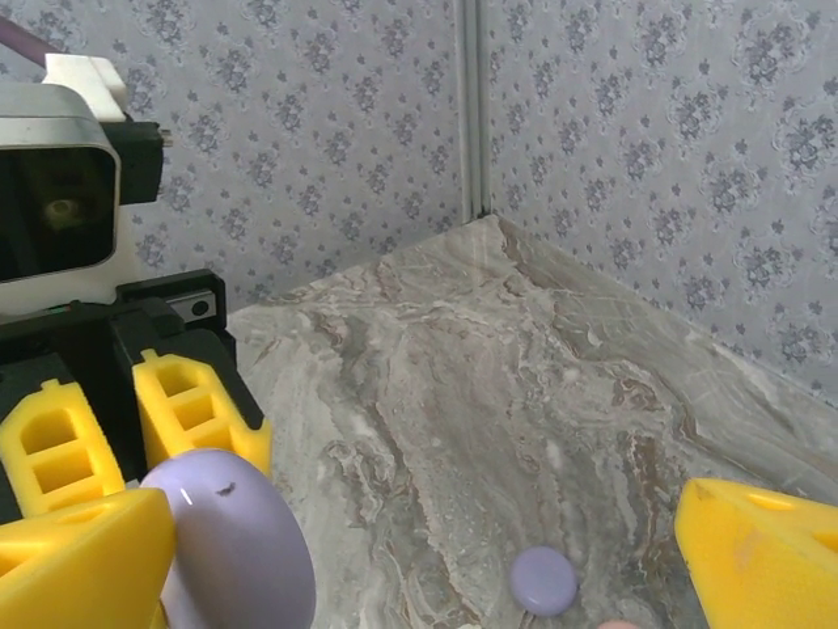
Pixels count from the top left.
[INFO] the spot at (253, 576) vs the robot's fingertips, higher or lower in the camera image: Lower.
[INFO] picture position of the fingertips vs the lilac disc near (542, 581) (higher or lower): Higher.
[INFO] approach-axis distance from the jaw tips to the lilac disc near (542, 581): 19 centimeters.
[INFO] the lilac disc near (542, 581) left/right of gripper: Right.
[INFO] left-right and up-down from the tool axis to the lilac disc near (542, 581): Right by 9 centimeters, down by 27 centimeters.
